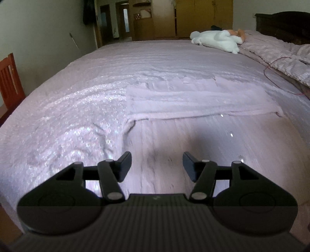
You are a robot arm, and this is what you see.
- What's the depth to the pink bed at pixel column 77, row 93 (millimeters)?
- 455 millimeters
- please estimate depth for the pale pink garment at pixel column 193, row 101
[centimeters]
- 37.5 centimeters
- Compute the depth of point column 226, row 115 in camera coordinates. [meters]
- 0.329 meters
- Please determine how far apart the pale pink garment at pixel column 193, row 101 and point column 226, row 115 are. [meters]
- 0.095 meters
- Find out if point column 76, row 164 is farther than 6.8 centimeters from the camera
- Yes
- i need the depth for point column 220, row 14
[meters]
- 2.181 meters
